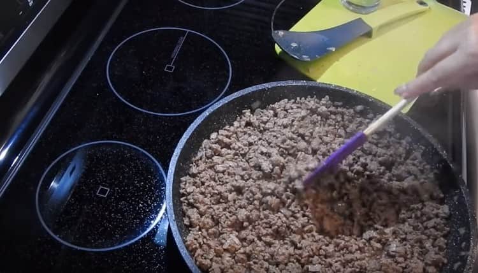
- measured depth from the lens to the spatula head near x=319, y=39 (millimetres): 1325
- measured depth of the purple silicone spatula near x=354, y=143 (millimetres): 1088
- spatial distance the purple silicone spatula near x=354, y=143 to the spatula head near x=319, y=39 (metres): 0.287
